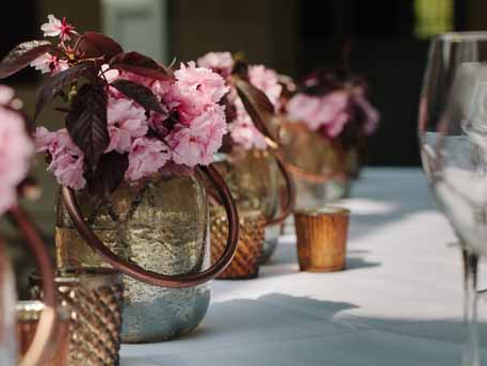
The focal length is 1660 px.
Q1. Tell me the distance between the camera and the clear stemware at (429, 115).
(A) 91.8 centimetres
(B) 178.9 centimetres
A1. A

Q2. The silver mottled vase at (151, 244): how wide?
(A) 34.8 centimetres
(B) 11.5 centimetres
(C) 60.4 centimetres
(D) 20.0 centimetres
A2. B

